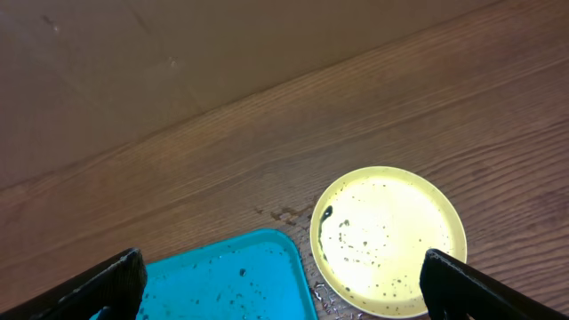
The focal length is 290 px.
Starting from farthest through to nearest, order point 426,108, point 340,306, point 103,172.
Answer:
point 103,172, point 426,108, point 340,306

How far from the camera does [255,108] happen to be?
0.533 meters

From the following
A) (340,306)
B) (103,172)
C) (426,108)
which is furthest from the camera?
(103,172)

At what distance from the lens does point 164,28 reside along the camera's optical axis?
39.7 cm

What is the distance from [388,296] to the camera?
34.0 cm

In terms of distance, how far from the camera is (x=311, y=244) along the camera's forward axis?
0.366 metres

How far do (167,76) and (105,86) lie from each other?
95mm

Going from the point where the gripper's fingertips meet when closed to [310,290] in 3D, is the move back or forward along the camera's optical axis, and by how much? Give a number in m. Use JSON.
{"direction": "forward", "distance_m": 0.276}

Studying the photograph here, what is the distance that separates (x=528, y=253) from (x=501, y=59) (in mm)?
320

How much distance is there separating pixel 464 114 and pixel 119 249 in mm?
579

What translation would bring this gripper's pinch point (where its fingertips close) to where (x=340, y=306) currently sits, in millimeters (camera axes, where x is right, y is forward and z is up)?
(73, 259, -147)

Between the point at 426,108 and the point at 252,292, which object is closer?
the point at 252,292

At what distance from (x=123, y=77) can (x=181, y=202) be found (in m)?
0.214

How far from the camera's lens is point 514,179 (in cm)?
38.4

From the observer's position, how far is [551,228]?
13.74 inches

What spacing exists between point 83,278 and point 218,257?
0.362 m

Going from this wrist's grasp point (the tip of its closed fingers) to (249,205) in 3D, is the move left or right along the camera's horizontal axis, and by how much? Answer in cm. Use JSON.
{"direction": "left", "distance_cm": 5.0}

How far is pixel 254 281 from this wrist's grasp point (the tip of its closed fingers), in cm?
32.1

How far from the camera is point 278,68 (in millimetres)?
512

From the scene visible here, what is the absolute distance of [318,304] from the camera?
1.184 ft

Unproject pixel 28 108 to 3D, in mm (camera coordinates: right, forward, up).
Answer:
(-390, 438, 78)

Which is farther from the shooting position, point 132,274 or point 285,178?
point 285,178

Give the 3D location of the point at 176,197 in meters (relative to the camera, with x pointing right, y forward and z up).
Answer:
(-0.174, 0.476, -0.064)

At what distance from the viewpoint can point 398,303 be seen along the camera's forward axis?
1.095ft

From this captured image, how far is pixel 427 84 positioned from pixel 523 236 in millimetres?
261

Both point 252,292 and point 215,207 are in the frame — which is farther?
point 215,207

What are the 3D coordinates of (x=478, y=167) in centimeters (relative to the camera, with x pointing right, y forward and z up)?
(27.6, 40.1, -1.2)
